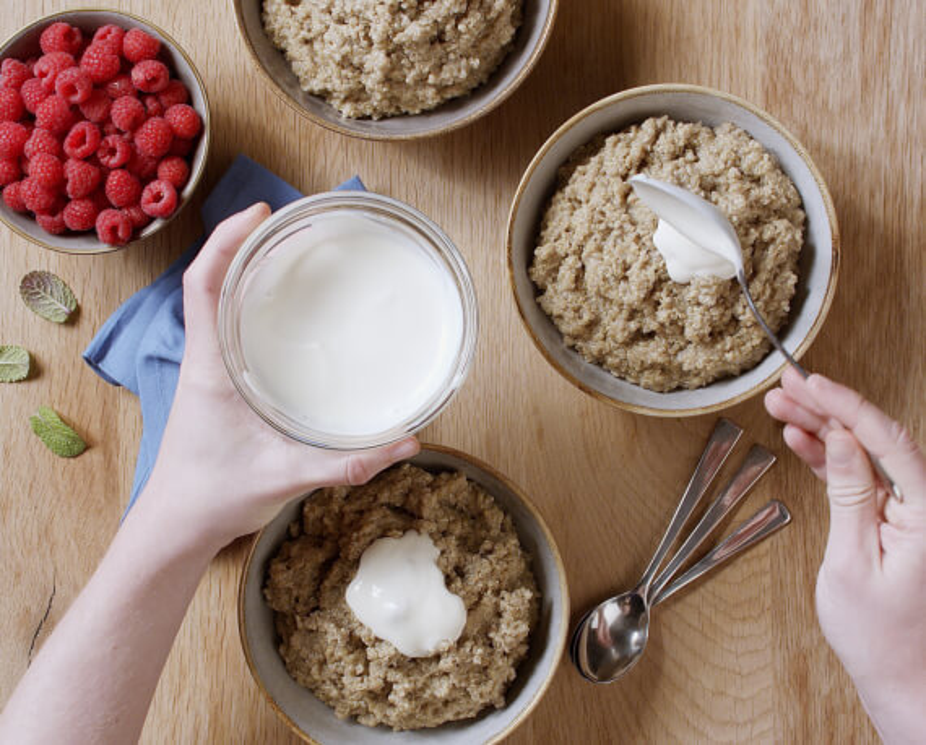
| the bowl of porridge near (624, 270)_width | 15.8 cm |
| the white ceramic bowl near (679, 111)_width | 15.8 cm |
| the glass bowl near (265, 254)_width | 11.3 cm |
| range the white ceramic bowl near (679, 111) to the blue linen napkin near (161, 312) | 27.7 cm |
| the white ceramic bowl near (679, 111) camera depth | 69.3 cm |
